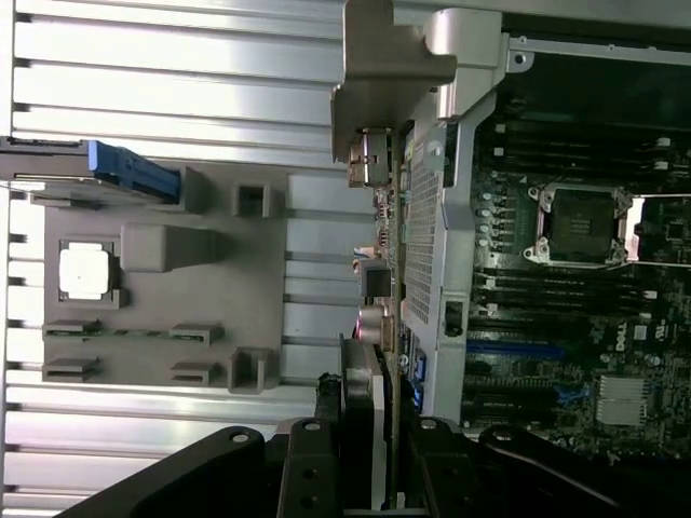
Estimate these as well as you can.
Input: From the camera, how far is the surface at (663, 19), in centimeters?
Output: 39.1 cm
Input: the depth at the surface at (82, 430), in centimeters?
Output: 40.1 cm
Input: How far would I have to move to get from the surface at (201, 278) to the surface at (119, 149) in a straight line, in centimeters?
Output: 16.7 cm
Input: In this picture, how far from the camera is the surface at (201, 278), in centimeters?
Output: 39.2 cm
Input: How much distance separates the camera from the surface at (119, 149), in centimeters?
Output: 24.7 cm
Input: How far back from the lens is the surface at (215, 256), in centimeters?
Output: 39.1 cm
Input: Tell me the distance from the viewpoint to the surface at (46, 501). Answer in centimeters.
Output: 40.6 cm
